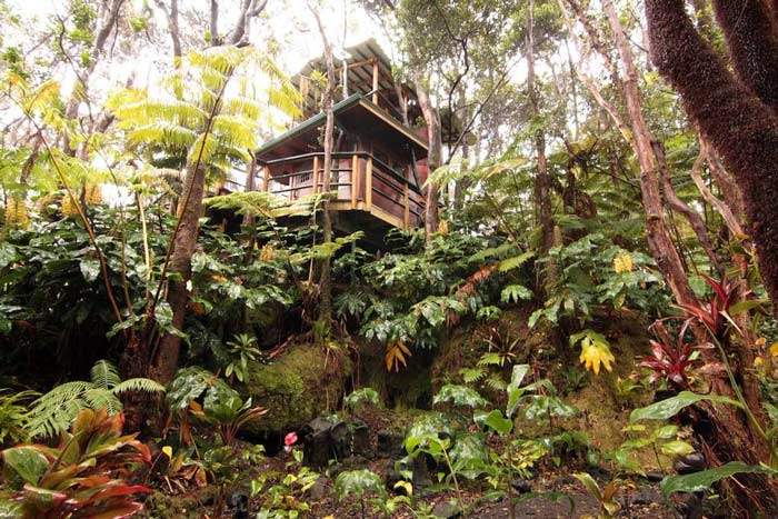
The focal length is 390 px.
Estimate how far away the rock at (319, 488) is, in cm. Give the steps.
Edge pixels: (320, 475), (320, 500)
Real size ≈ 21.0 cm
Size in the image = 500 − 475 = 25 px
Distance from the camera = focal length × real size ÷ size in the image = 390 × 21.0 ÷ 25 = 327.6 cm
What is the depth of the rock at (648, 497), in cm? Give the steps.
Edge pixels: (632, 500), (661, 496)
Real size ≈ 21.0 cm
Size in the image = √((661 − 632)² + (500 − 496)²) = 29 px
Distance from the camera = focal length × real size ÷ size in the image = 390 × 21.0 ÷ 29 = 282.4 cm
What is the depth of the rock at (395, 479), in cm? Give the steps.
Edge pixels: (395, 470), (395, 493)
Real size ≈ 20.2 cm
Size in the image = 493 − 470 = 23 px
Distance from the camera = focal length × real size ÷ size in the image = 390 × 20.2 ÷ 23 = 342.5 cm
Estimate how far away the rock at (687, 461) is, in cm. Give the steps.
Edge pixels: (673, 468), (704, 458)
Real size ≈ 19.2 cm
Size in the image = √((704 − 673)² + (468 − 458)²) = 33 px
Distance from the camera = focal length × real size ÷ size in the image = 390 × 19.2 ÷ 33 = 226.9 cm
